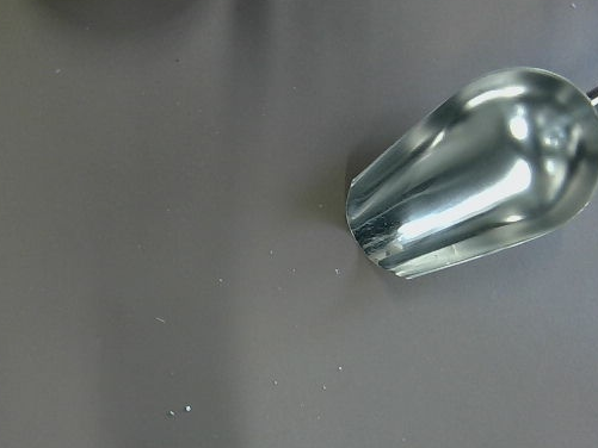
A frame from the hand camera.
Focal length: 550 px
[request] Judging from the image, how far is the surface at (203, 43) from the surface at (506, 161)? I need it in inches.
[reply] 7.9 inches
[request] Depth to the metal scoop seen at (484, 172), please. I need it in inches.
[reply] 13.0 inches
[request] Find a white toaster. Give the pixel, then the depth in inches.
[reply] not in view
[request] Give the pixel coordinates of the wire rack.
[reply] not in frame
